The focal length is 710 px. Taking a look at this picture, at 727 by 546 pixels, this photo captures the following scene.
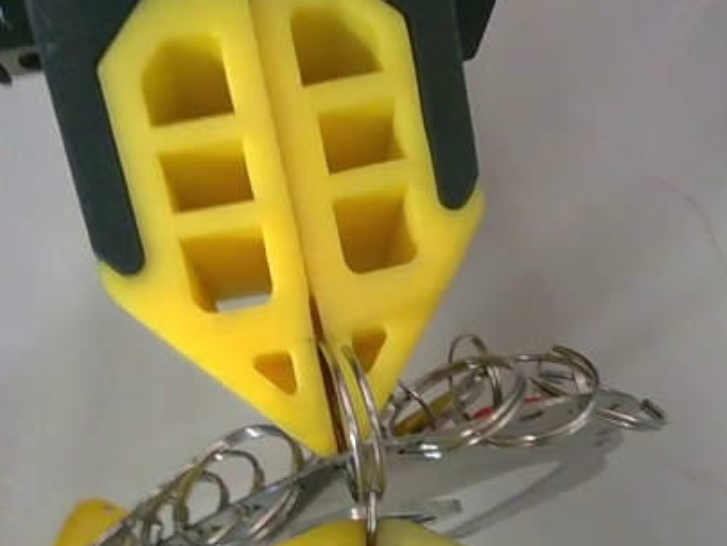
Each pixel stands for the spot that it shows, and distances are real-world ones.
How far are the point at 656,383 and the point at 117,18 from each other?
29.7cm

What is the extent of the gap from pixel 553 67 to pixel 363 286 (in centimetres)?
36.5

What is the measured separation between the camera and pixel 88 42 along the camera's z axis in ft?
0.294

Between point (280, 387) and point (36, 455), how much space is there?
19.2 cm

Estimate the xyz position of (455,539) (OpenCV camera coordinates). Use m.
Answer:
(0.035, 0.103, 0.266)

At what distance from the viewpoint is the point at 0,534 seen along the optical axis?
0.233 meters

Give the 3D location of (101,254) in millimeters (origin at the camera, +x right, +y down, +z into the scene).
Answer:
(-33, -2, 90)

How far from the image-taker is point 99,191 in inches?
3.53

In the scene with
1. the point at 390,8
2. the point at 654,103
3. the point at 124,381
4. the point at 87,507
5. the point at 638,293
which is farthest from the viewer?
the point at 654,103

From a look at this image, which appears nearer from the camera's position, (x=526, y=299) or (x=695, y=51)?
(x=526, y=299)

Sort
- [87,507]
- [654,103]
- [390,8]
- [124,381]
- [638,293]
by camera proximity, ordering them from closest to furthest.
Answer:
[390,8], [87,507], [124,381], [638,293], [654,103]

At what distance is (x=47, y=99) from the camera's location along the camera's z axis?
1.076 feet

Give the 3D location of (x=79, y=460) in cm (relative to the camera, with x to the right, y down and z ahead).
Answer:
(-10.2, 6.8, 25.0)

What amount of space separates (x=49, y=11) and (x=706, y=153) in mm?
402

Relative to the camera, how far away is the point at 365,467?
3.77 inches

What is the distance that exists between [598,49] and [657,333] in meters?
0.194

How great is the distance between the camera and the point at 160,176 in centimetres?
9.0

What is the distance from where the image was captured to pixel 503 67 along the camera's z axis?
41.0 centimetres

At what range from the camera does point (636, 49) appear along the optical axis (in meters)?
0.446

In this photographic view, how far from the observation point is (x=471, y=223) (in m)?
0.098

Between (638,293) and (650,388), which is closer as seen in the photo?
(650,388)

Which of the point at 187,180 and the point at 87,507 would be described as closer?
the point at 187,180

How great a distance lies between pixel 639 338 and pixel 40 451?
26.3cm
